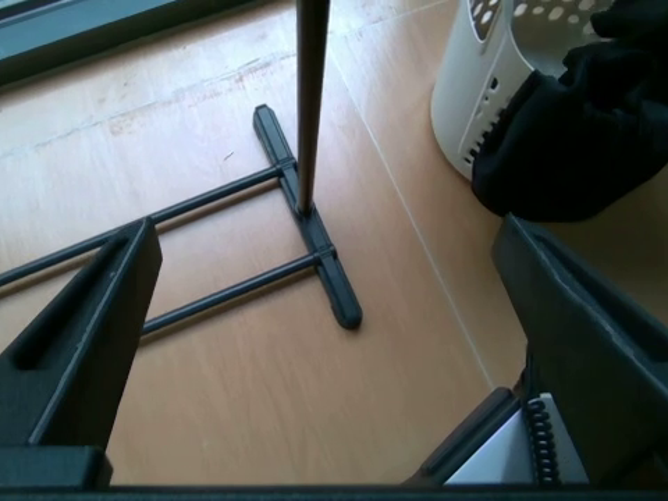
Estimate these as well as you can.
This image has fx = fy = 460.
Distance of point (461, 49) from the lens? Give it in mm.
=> 604 mm
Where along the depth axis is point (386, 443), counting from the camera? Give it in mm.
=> 696 mm
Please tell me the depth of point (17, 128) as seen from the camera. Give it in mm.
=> 764 mm
